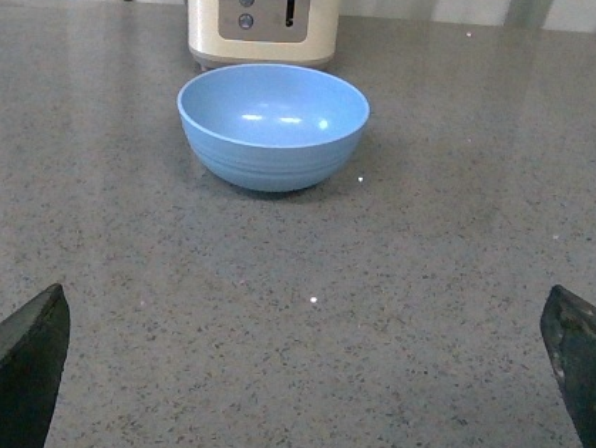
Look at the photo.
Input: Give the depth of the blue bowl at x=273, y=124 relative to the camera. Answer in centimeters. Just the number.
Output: 46.4
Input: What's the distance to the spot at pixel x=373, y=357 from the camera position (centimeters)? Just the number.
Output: 29.1
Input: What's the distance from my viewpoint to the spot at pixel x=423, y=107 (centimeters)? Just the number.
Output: 54.6
